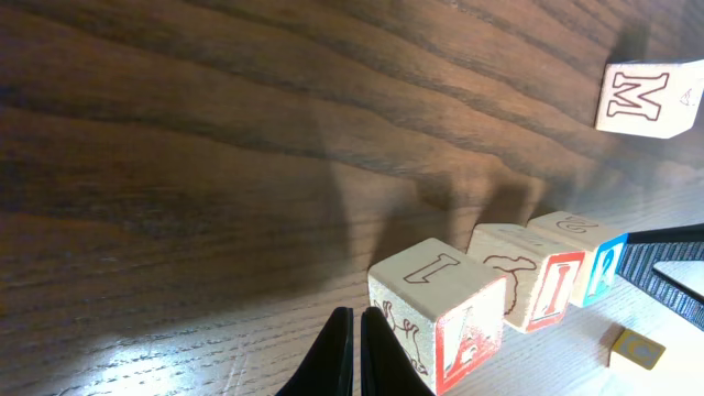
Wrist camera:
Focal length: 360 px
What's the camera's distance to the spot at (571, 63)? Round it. about 15 centimetres
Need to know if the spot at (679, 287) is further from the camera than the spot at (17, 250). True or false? true
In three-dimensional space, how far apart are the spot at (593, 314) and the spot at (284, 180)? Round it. about 27 centimetres
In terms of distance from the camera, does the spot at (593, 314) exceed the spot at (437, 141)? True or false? true
